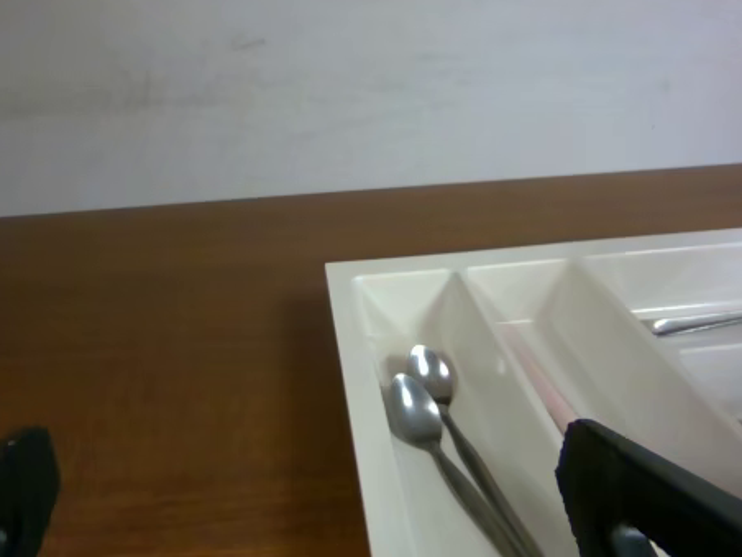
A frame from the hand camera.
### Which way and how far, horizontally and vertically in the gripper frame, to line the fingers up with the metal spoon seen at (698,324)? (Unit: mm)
Move the gripper 277 mm right and 134 mm down.

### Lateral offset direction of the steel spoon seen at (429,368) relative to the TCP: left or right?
right

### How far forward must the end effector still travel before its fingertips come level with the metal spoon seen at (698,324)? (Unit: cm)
The metal spoon seen at (698,324): 24.9 cm.

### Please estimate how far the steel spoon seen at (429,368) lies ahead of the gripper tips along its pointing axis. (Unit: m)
Close to 0.192 m.

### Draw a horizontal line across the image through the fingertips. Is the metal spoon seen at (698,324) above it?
Yes.

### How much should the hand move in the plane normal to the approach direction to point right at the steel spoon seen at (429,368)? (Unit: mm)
The sideways and vertical offset from the gripper's axis to the steel spoon seen at (429,368) is 72 mm right and 128 mm down.

